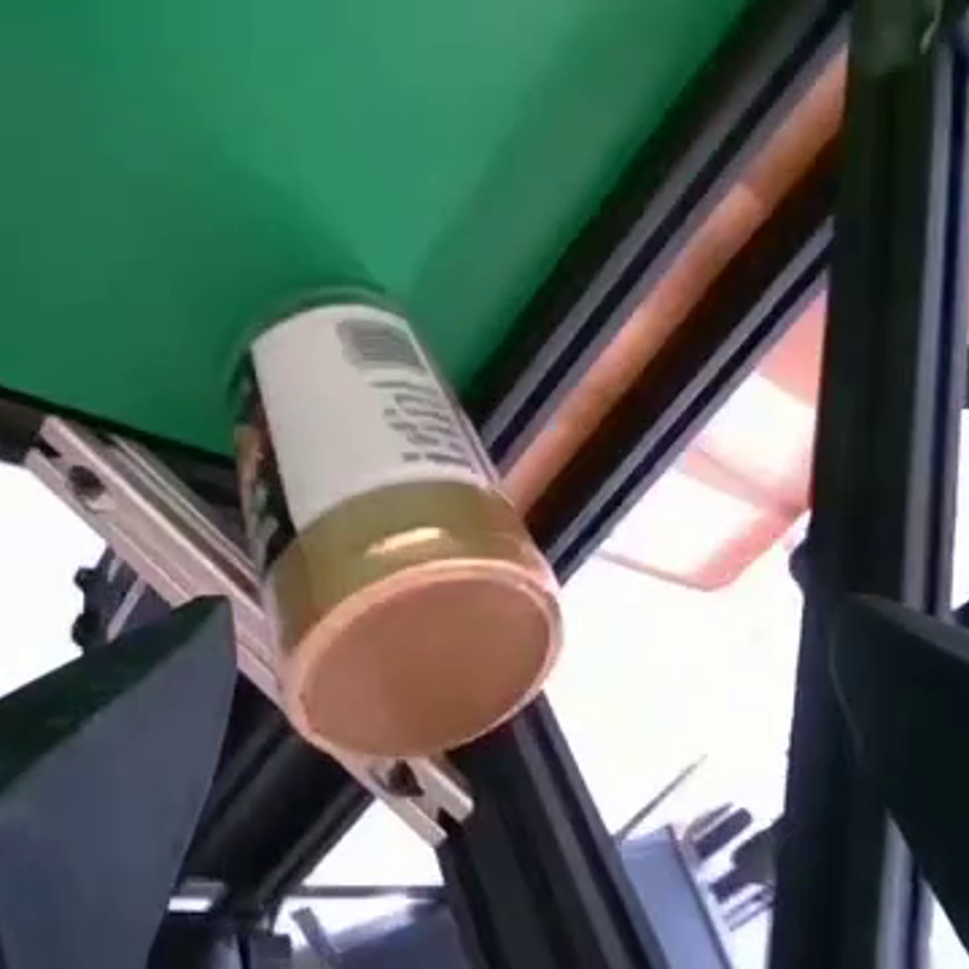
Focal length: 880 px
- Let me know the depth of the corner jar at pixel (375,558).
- Roughly 17.5cm from the viewpoint.
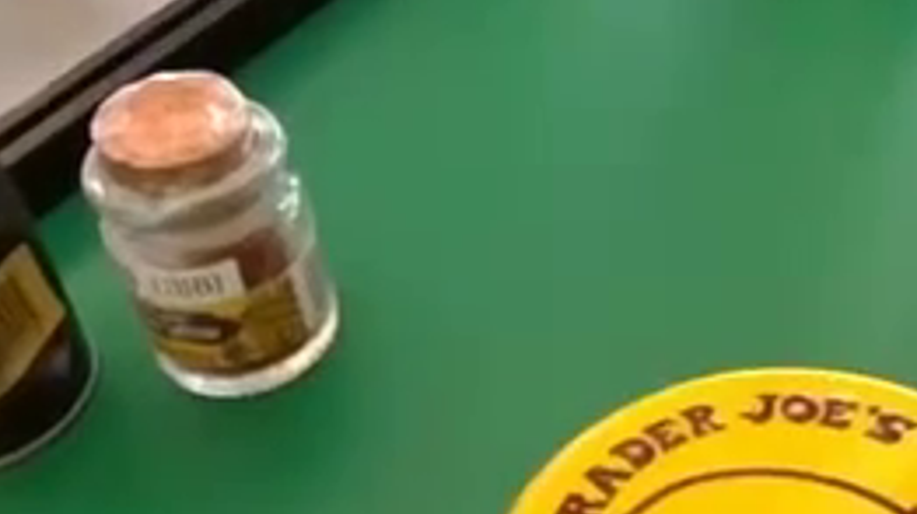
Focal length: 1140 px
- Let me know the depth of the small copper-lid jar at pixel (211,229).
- Roughly 21.5cm from the viewpoint.
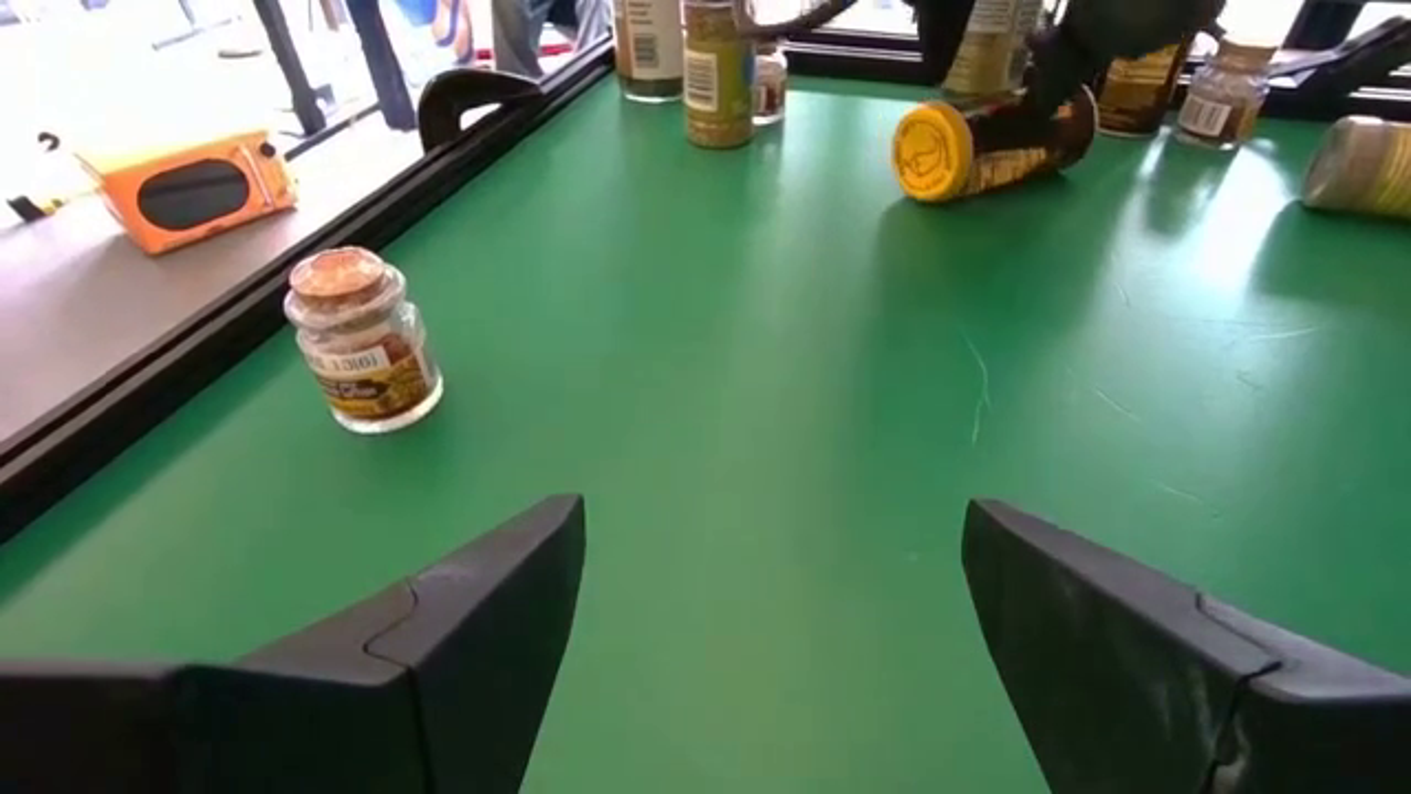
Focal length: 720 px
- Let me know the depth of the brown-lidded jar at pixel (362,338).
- Roughly 24.1cm from the viewpoint.
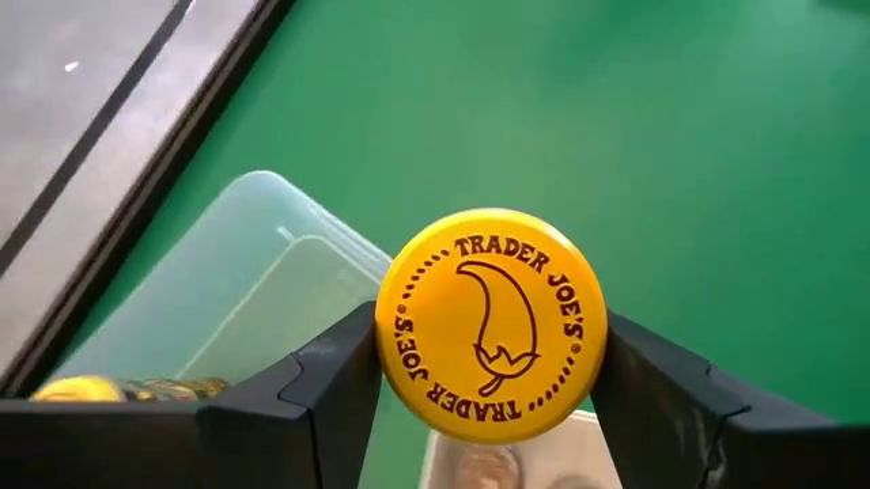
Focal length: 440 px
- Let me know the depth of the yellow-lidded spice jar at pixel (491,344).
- Roughly 8.8cm from the viewpoint.
